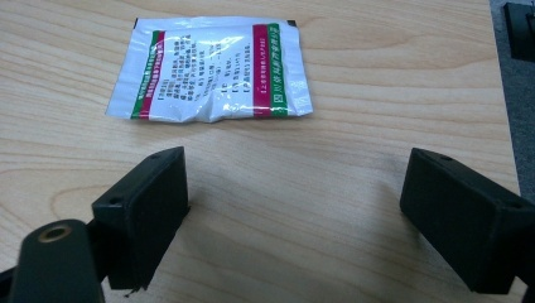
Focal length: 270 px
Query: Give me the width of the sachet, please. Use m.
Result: Roughly 0.081 m.
